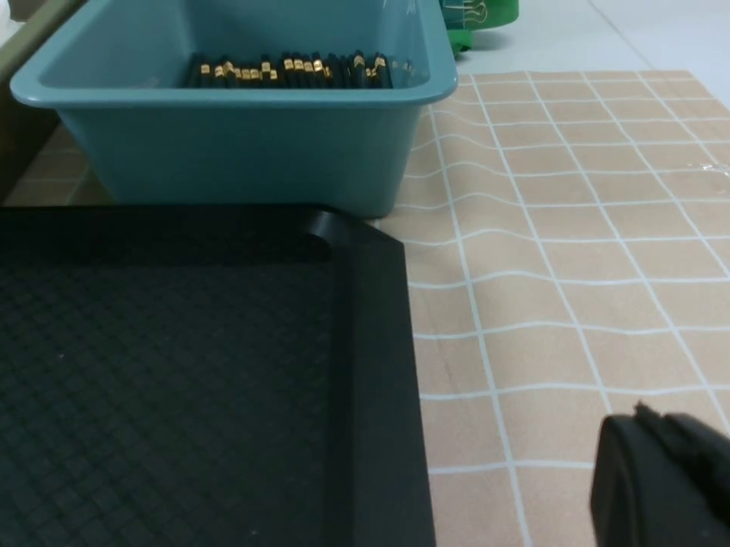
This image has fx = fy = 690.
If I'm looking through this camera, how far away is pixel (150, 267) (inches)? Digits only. 15.0
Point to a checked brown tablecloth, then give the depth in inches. (618, 289), 14.5 inches
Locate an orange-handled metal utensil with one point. Orange-handled metal utensil not visible
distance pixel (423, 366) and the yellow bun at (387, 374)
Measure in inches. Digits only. Not found
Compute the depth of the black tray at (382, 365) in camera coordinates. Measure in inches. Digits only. 11.2
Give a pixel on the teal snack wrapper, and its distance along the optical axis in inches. Not found
